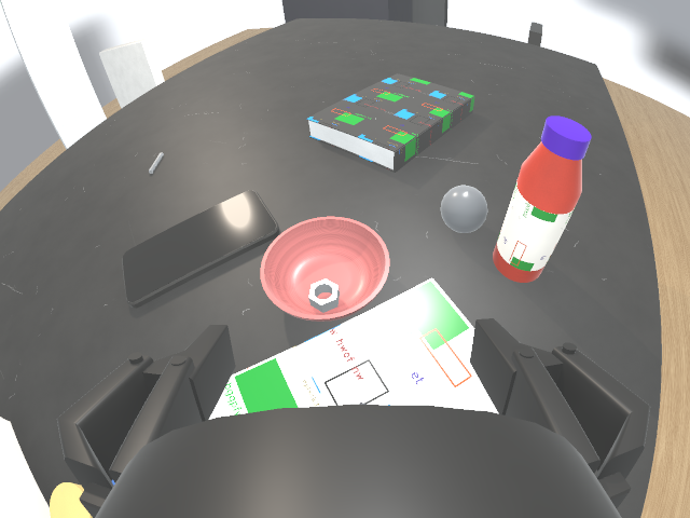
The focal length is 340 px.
Does the point at (470, 42) appear closer to the camera than the book at pixel (391, 120) in this picture?
no
Determine whether the bowl at pixel (321, 258) is located at a distance greater than 11cm from the camera.
yes
how far away is the ball at pixel (464, 208) from the camera in this shot
Reply in plain English.
Somewhere near 25.3cm.
